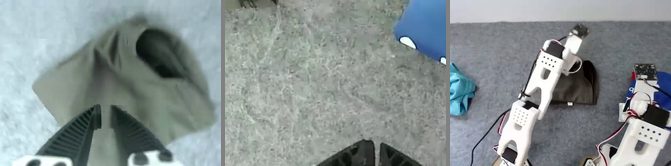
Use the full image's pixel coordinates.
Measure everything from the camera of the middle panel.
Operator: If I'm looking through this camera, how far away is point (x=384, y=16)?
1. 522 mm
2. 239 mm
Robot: 2.
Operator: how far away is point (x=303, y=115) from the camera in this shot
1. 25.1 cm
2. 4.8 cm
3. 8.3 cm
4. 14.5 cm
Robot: 1.
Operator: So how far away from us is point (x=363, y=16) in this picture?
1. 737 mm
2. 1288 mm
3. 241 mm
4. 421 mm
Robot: 3.
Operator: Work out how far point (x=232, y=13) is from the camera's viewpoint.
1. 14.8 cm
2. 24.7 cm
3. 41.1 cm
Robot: 2.
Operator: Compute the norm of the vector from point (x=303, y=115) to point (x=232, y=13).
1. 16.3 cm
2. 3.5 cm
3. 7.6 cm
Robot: 3.
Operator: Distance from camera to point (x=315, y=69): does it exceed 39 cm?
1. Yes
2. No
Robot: 2.
